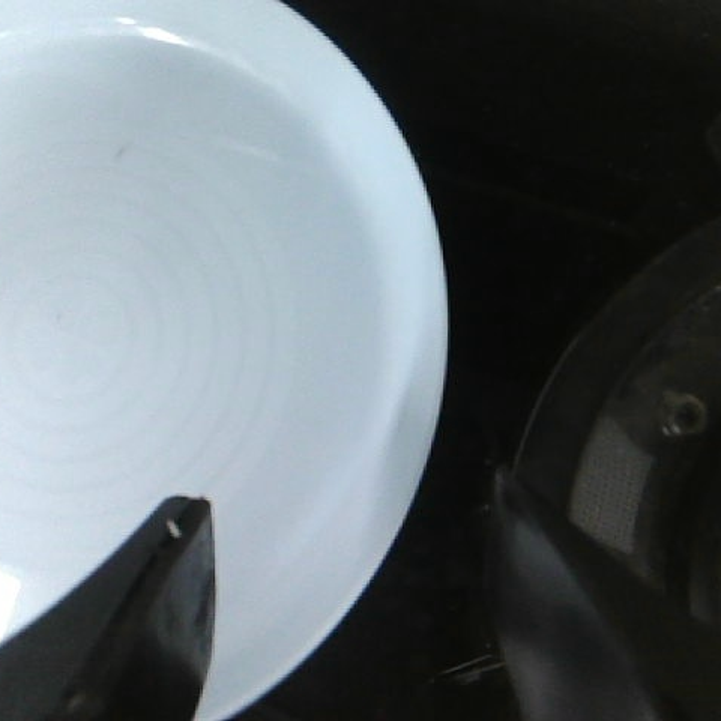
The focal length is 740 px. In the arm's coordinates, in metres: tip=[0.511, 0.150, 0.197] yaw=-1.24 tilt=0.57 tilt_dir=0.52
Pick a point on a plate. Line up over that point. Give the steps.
Plate: at (152, 278)
Spot straight below the gripper: (376, 530)
Offset right in the image ≈ -0.056 m
Offset up in the image ≈ 0.064 m
Image right, in the arm's axes = (cos(yaw), sin(yaw)) = (cos(-1.24), sin(-1.24)) = (0.325, -0.946)
Image up, in the arm's axes = (-sin(yaw), cos(yaw)) = (0.946, 0.325)
Move = offset right × image right + offset up × image up = -0.056 × (0.325, -0.946) + 0.064 × (0.946, 0.325) = (0.042, 0.074) m
Goal = tip + move = (0.511, 0.150) + (0.042, 0.074) = (0.553, 0.224) m
Length of the move = √(0.042² + 0.074²) = 0.085 m
Lined up before the move (within 0.02 m)? 0.085 ≥ 0.02, so no
